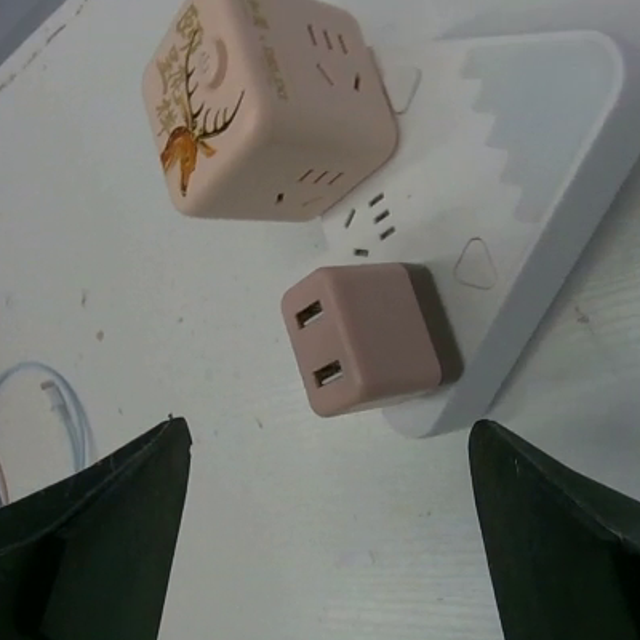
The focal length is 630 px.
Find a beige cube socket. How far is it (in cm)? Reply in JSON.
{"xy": [269, 111], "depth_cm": 16.6}
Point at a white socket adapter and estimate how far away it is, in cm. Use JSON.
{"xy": [525, 130], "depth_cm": 17.7}
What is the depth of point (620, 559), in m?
0.072
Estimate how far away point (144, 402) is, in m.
0.346
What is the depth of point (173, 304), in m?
0.329
